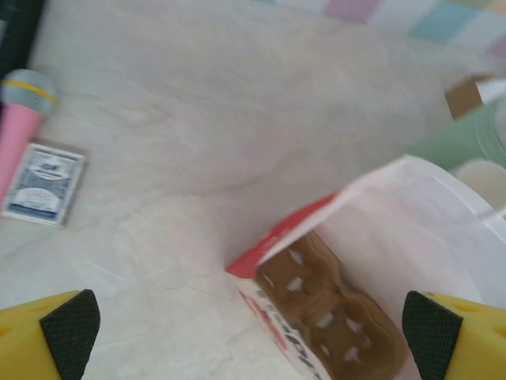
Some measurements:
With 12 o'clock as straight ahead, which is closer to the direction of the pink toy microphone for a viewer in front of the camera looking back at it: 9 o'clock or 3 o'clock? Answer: 3 o'clock.
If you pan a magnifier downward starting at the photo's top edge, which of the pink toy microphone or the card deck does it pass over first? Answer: The pink toy microphone.
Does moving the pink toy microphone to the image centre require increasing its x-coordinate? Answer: Yes.
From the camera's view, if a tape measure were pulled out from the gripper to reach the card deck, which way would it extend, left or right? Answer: Left.
